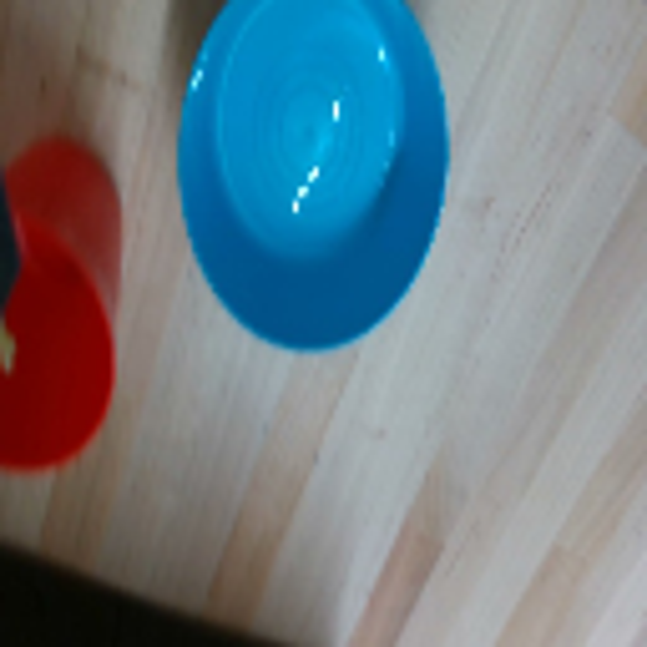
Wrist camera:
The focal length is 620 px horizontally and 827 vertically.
Question: Tell me the distance from the viewpoint to the point at (x=417, y=128).
Answer: about 35.3 centimeters

Question: From this vantage point, how far off is the blue bowl @ (x=310, y=174)?
Answer: about 36.9 centimeters

Question: Please report the distance between the lens and the point at (x=437, y=58).
Answer: about 34.6 centimeters

